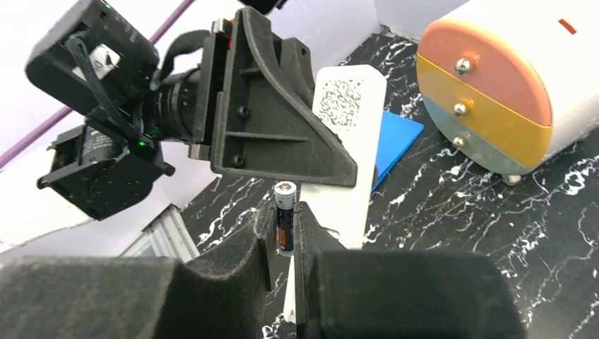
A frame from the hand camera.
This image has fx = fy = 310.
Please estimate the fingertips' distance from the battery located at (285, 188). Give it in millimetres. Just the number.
13
